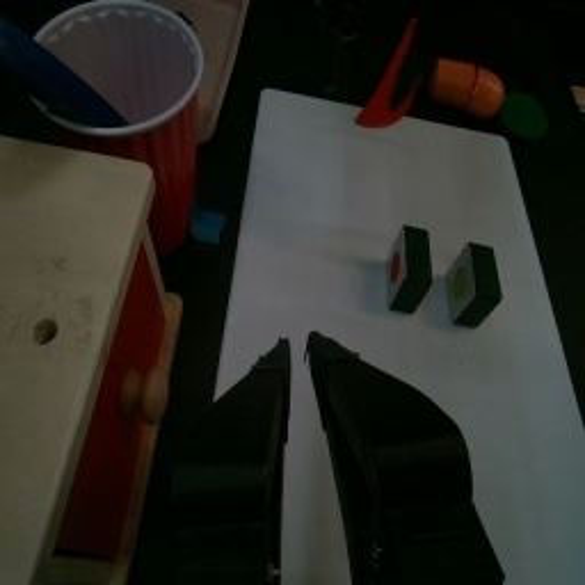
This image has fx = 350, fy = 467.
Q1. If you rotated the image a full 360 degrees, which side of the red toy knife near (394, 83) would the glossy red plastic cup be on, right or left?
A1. Left.

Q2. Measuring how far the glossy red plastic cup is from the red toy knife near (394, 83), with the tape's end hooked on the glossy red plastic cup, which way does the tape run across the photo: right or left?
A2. Right.

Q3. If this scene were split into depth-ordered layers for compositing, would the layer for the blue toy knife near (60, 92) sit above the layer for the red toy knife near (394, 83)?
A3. Yes.

